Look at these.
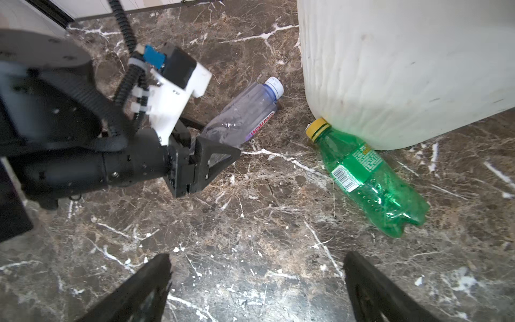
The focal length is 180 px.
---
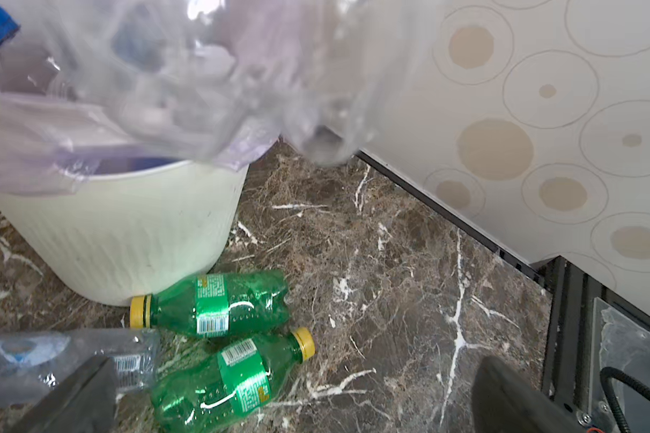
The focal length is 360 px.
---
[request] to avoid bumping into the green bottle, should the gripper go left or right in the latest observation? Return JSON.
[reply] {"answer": "right"}
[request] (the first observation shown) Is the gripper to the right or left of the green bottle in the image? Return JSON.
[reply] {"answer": "left"}
